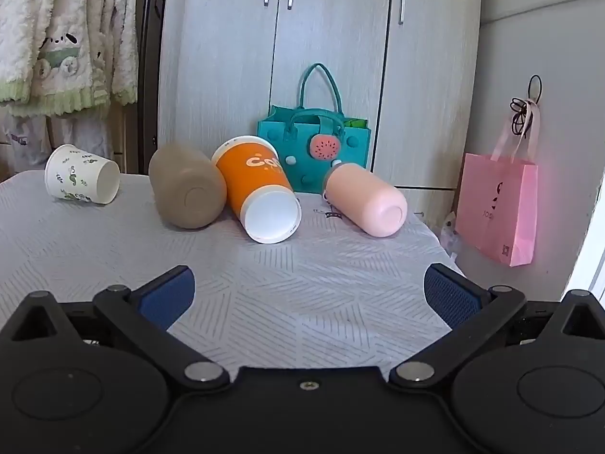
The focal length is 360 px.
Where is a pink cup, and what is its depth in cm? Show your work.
Pixel: (366, 199)
Endpoints: (351, 221), (378, 177)
Size in the image = √((378 − 351)² + (221 − 177)²) = 52 px
Real size ≈ 5.9 cm
Depth = focal length × real size / size in the image = 360 × 5.9 / 52 = 40.8 cm
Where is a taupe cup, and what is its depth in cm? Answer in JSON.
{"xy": [186, 186], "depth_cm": 34.0}
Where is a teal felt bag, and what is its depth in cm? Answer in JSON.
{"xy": [314, 150], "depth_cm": 91.0}
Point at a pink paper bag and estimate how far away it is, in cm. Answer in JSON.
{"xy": [499, 208], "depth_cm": 86.6}
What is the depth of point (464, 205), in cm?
104.1
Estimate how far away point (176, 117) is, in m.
1.059
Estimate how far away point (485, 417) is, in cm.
4.1
